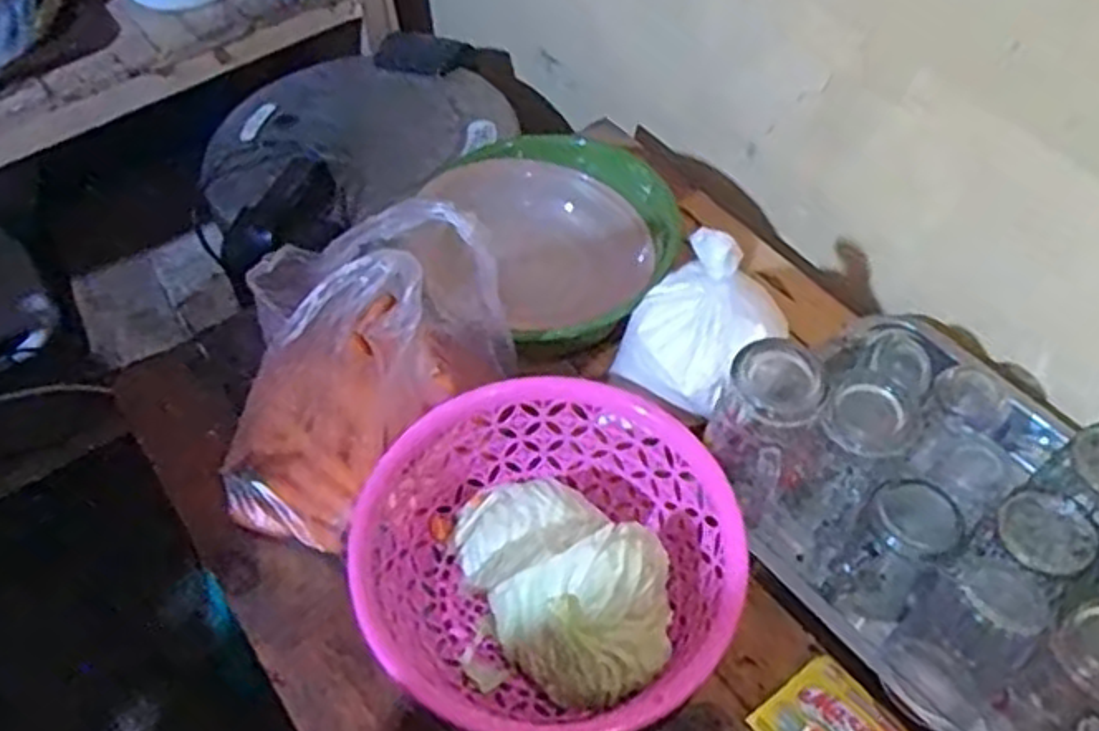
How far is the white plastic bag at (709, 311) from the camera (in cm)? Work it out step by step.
Edges: (724, 232), (612, 380)
Real size ≈ 14.0 cm
Size in the image = √((724 - 612)² + (380 - 232)²) = 186 px
Focal length ≈ 940 px
Distance from the camera = focal length · real size / size in the image = 940 · 14.0 / 186 = 70.8 cm
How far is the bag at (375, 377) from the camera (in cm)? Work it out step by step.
Edges: (343, 234), (343, 550)
Real size ≈ 23.3 cm
Size in the image = 550 - 234 = 316 px
Distance from the camera = focal length · real size / size in the image = 940 · 23.3 / 316 = 69.3 cm
